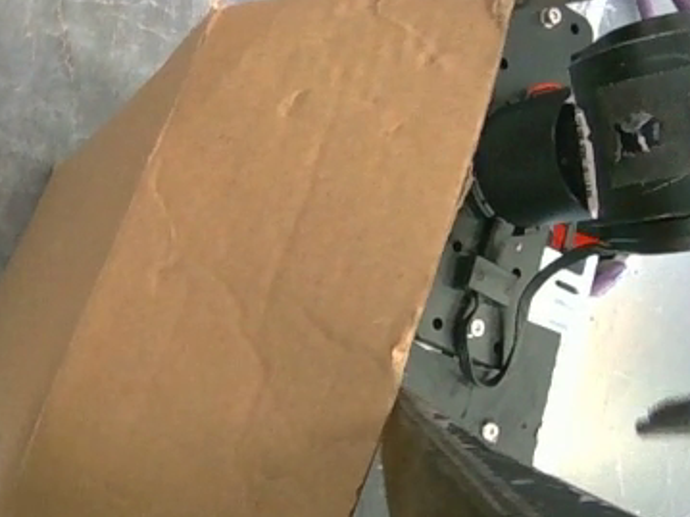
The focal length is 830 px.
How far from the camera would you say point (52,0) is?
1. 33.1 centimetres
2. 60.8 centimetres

1

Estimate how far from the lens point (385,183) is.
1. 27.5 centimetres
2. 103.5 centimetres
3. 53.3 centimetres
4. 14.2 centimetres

4

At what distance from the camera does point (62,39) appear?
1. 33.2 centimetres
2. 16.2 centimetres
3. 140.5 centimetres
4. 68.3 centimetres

1

